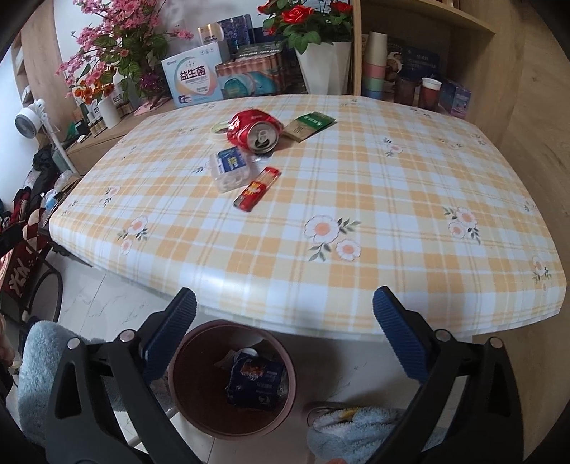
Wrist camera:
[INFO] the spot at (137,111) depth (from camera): 894 millimeters
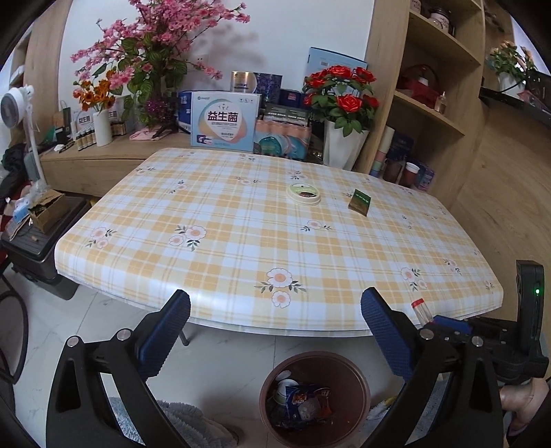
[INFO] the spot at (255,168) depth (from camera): 624 millimeters
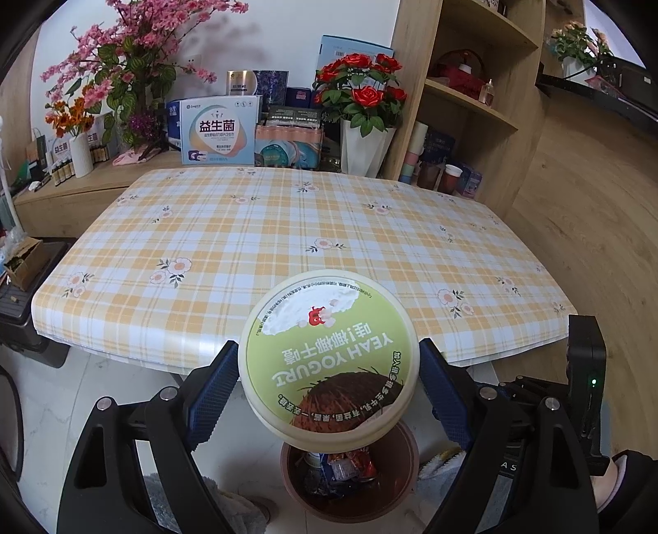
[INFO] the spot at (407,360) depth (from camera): 99 millimeters
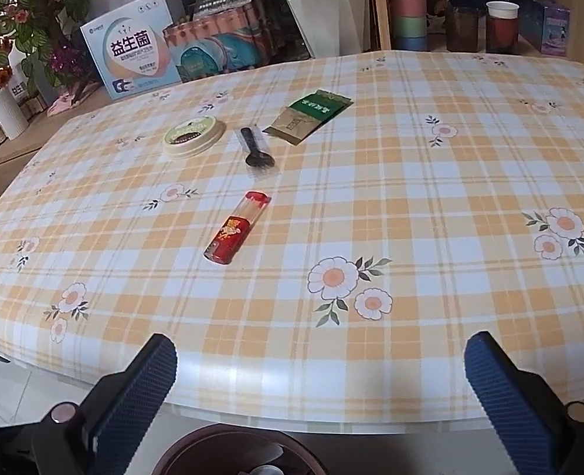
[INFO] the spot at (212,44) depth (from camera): 636 millimeters
